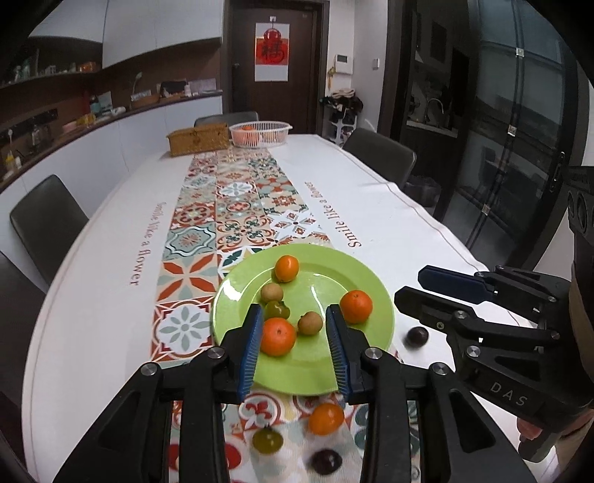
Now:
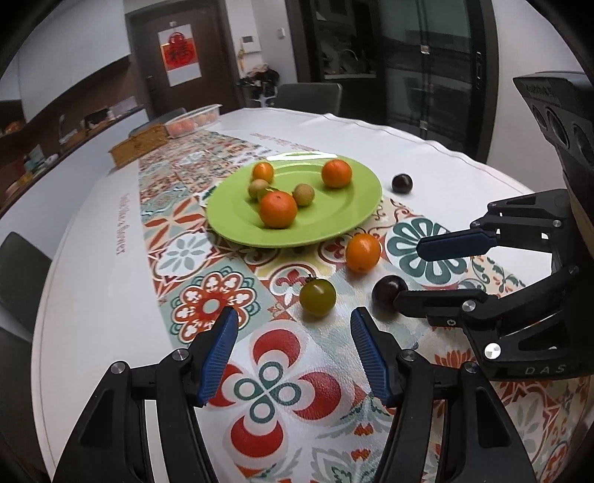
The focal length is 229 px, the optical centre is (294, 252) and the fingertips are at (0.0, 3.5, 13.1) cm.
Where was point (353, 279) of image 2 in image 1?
[309, 431]
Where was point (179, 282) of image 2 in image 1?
[172, 358]
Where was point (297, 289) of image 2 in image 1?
[260, 419]
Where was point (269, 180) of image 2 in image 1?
[290, 280]
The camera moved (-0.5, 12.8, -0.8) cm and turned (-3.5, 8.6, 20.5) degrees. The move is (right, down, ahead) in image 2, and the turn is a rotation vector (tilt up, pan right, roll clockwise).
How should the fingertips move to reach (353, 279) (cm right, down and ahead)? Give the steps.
In image 1: (309, 431)
Lens distortion: too large to triangulate
Depth by eye ≈ 19.1 cm
Right of the camera ≈ 5.1 cm
Down from the camera ≈ 2.3 cm
Offset = (right, down, depth) - fingertips = (5.1, 2.3, 19.1) - (0.0, 3.5, 13.1) = (5.1, -1.2, 6.0) cm
Would the fingertips close on that exact spot? no
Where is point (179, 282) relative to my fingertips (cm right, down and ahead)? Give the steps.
In image 1: (172, 358)
Lens distortion: too large to triangulate
Depth by eye ≈ 21.5 cm
Right of the camera ≈ -11.9 cm
Down from the camera ≈ 3.1 cm
Offset = (right, down, depth) - fingertips = (-11.9, 3.1, 21.5) - (0.0, 3.5, 13.1) = (-11.9, -0.4, 8.4) cm
Would the fingertips close on that exact spot? no
